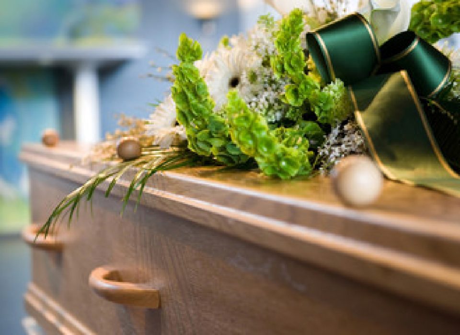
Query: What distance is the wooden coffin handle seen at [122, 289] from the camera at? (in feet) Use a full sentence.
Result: The distance between the camera and the wooden coffin handle seen at [122, 289] comes out to 4.1ft.
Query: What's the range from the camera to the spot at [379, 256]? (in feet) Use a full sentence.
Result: The spot at [379, 256] lies at roughly 2.8ft from the camera.
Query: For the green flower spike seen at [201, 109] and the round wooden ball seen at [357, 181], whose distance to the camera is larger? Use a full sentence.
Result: Looking at the green flower spike seen at [201, 109] and the round wooden ball seen at [357, 181], the one further back is the green flower spike.
